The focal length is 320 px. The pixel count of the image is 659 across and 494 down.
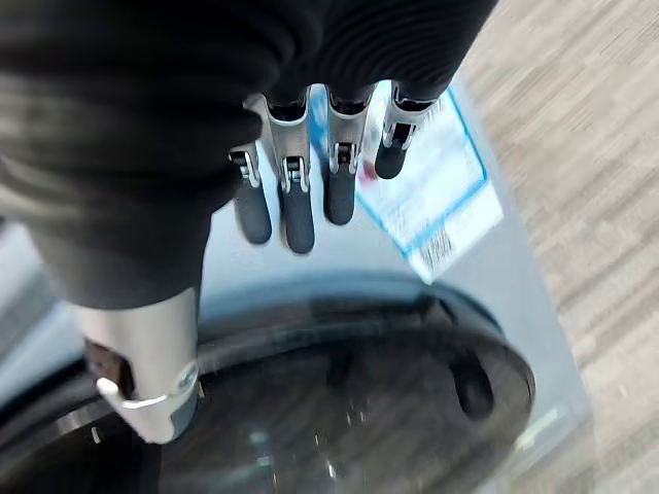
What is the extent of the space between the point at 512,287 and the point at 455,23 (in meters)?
0.240

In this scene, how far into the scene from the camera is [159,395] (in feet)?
0.257

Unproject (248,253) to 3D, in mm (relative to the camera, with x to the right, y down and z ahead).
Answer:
(-35, -5, 175)

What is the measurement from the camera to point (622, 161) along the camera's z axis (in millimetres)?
691

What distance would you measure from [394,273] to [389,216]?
0.039 m

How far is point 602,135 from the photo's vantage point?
2.429ft

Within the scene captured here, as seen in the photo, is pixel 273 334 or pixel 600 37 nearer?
pixel 273 334

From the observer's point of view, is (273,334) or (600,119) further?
(600,119)

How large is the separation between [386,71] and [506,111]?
108.8 centimetres

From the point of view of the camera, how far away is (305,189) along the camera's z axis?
0.511 feet

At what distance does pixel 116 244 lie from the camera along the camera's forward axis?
0.055m

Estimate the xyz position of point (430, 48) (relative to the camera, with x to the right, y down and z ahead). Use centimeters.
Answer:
(2.5, -4.6, 7.0)

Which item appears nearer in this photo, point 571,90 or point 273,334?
point 273,334

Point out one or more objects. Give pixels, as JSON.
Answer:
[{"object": "blue-edged sticker", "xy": [439, 196]}, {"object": "door glass", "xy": [340, 400]}]

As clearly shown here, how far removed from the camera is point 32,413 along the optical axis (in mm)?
168

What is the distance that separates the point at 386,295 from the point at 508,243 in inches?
3.93

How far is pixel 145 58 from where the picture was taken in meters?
0.042

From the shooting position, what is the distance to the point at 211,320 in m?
0.180
